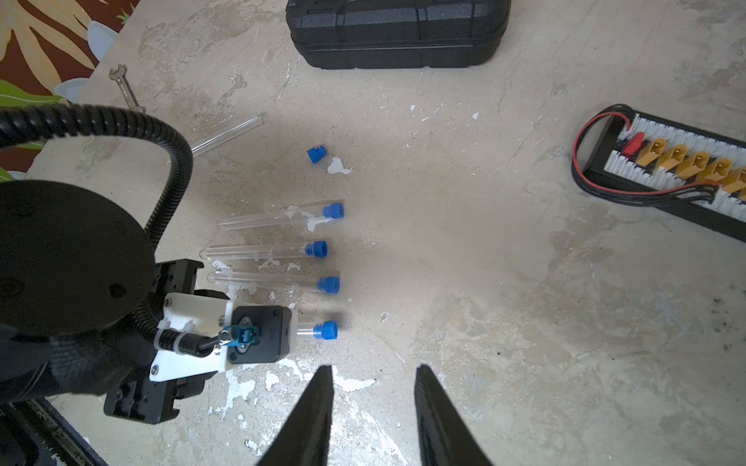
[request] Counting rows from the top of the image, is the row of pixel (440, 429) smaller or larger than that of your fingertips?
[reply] The row number is larger for pixel (440, 429).
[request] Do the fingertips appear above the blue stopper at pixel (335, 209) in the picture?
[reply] No.
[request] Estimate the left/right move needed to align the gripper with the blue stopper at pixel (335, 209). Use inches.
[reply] Just about 1.6 inches to the left.
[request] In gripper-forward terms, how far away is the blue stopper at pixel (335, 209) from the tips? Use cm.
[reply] Roughly 20.0 centimetres.
